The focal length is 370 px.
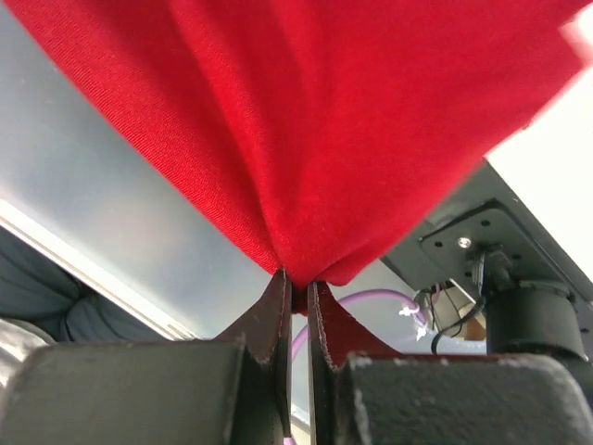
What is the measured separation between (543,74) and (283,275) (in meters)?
0.177

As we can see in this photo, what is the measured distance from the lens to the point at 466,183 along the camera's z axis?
0.262 meters

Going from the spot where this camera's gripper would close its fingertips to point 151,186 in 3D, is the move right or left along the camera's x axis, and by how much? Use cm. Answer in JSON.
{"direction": "left", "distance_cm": 15.6}

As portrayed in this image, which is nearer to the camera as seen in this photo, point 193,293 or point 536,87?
point 536,87

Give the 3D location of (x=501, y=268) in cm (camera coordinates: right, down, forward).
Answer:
(16.0, 3.2, 29.2)

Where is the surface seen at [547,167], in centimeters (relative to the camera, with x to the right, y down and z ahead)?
(15.9, -4.0, 23.5)

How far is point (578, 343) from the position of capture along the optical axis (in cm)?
25.8

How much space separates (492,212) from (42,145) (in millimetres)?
446

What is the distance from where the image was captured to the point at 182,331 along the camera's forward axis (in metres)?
0.606

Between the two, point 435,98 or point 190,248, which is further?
point 190,248

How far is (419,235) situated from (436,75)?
149 mm

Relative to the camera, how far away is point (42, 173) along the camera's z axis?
427 mm

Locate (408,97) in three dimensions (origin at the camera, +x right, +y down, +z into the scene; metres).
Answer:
(0.051, -0.064, 0.179)

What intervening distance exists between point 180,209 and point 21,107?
0.183 m

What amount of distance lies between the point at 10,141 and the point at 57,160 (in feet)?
0.200

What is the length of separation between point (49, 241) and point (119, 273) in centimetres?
12.3

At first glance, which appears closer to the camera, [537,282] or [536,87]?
[536,87]

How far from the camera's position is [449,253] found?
30.0 centimetres

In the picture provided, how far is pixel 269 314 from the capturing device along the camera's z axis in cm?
9.1

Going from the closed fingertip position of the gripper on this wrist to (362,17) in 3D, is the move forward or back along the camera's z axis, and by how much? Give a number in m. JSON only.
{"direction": "forward", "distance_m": 0.025}

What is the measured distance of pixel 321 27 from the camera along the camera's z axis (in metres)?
0.174

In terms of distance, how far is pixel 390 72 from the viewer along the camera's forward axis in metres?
0.178

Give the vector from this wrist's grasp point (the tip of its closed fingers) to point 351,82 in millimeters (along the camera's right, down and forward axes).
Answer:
(25, -89, 28)

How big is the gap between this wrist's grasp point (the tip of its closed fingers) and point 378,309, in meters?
0.263

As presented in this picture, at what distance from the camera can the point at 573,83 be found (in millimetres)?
198

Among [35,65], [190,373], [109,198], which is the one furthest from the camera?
[109,198]

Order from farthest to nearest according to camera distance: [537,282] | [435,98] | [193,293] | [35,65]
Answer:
[193,293] → [35,65] → [537,282] → [435,98]
